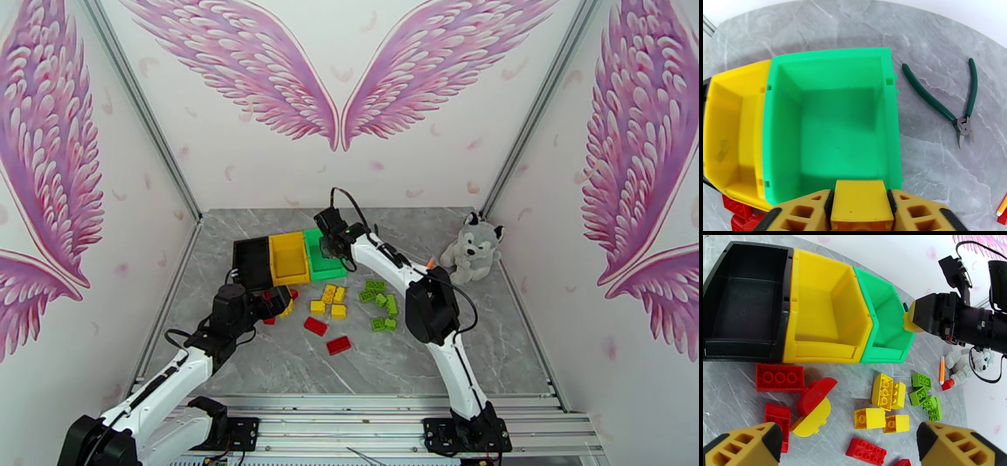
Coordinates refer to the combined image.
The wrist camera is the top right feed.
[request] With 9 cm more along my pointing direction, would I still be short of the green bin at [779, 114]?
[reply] Nope.
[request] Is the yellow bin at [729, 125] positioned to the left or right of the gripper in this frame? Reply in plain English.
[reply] The lateral correction needed for the yellow bin at [729, 125] is to the left.
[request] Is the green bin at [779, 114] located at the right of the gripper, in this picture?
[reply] Nope.
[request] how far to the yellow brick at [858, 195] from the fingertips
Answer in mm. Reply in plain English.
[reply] From the end effector fingertips to the yellow brick at [858, 195] it is 9 mm.
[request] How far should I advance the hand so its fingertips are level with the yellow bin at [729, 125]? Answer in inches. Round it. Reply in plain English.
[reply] Depth-wise, along the approach, the yellow bin at [729, 125] lies in front of the fingers by 4 in.
